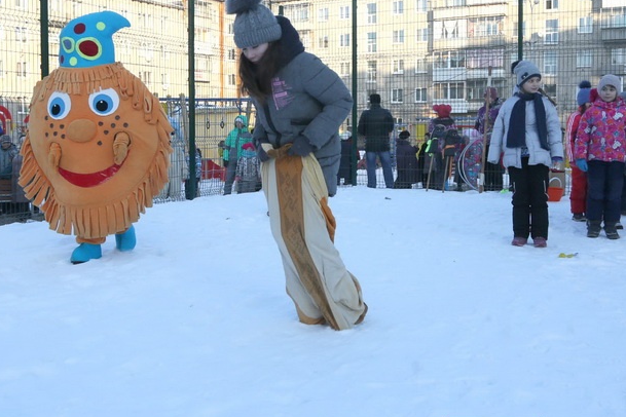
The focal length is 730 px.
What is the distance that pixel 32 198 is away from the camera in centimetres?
590

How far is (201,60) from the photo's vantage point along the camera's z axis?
33.2ft

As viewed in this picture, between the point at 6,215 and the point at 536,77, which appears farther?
the point at 6,215

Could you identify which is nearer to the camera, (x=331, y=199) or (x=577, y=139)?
(x=577, y=139)

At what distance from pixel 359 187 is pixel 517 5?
11.9 ft

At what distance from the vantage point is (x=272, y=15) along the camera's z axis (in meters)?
3.85

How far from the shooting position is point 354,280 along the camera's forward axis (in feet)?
13.4

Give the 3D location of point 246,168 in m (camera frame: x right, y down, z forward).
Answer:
(-1.08, -0.64, 11.80)

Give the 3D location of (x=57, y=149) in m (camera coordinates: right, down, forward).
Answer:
(-1.88, -0.43, 5.31)

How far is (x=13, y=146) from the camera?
8937mm

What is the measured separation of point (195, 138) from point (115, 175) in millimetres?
4661

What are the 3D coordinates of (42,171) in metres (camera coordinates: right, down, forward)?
(-2.11, -0.29, 5.65)

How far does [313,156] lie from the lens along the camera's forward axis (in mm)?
3992

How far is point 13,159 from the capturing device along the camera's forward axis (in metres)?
8.81

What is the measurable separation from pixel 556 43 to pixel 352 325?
335 inches

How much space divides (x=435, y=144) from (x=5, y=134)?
6.07 m

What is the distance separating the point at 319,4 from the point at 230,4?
37.2 feet

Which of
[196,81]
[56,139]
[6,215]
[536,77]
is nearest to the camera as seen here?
[56,139]

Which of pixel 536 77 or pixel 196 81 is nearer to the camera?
pixel 536 77

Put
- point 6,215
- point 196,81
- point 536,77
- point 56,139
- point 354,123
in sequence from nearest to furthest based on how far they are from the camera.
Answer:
point 56,139 < point 536,77 < point 6,215 < point 196,81 < point 354,123

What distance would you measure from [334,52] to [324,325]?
868 centimetres

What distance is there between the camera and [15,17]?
24.4 ft

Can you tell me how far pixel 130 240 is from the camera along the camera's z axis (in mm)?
5926
